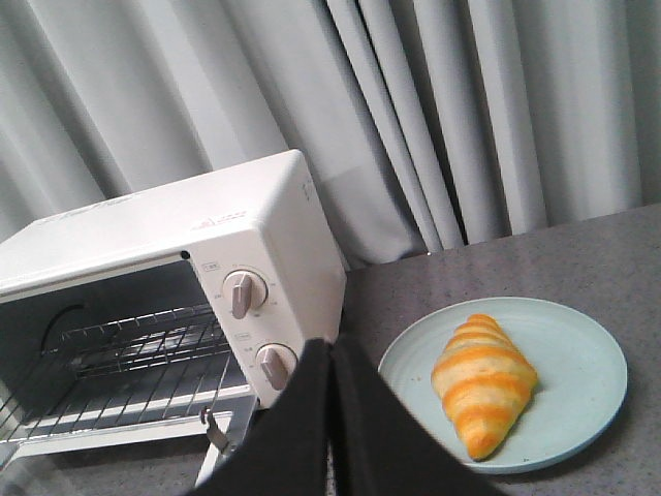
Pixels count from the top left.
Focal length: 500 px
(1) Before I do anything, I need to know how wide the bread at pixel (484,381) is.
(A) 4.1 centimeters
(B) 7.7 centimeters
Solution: (B)
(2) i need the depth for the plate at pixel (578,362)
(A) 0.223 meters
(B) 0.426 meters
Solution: (B)
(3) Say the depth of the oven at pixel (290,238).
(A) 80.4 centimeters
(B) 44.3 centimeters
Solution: (B)
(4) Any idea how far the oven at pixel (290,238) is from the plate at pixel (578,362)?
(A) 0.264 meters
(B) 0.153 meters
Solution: (A)
